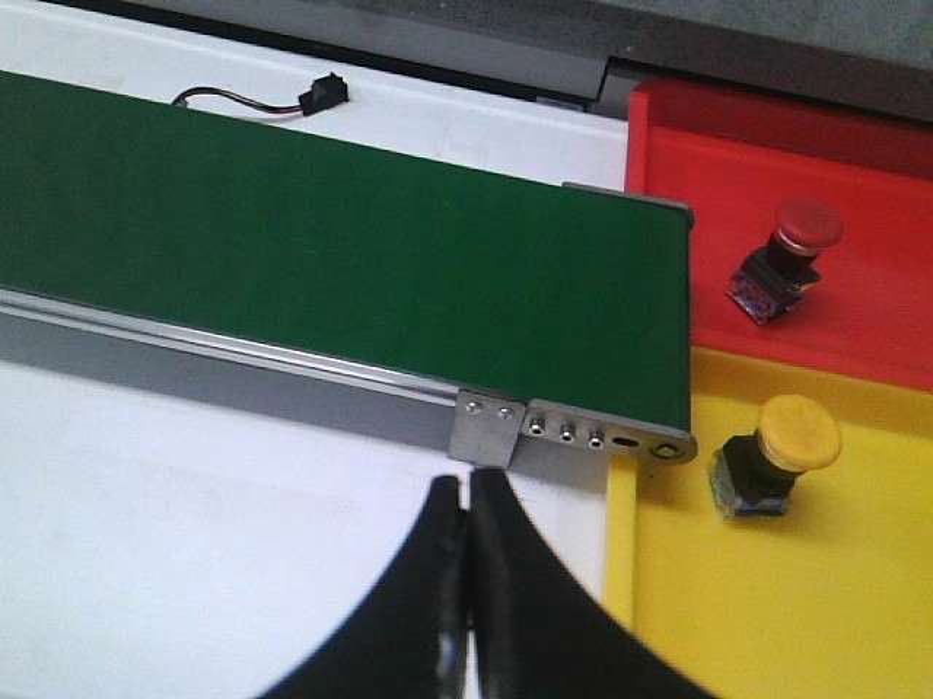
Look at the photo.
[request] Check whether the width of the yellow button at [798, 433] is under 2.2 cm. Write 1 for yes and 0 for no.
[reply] 0
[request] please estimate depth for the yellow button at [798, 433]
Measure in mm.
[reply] 329 mm
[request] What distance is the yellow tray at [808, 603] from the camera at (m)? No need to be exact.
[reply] 0.36 m
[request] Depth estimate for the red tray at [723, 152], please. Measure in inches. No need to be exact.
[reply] 22 in
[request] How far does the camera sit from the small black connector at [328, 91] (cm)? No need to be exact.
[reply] 54 cm
